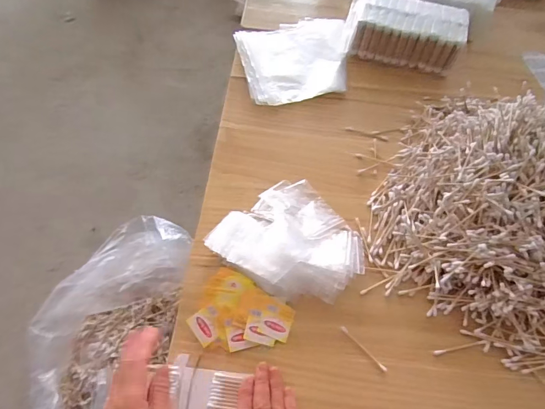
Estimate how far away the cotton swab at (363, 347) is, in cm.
45.9
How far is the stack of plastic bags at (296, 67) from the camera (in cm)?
70.3
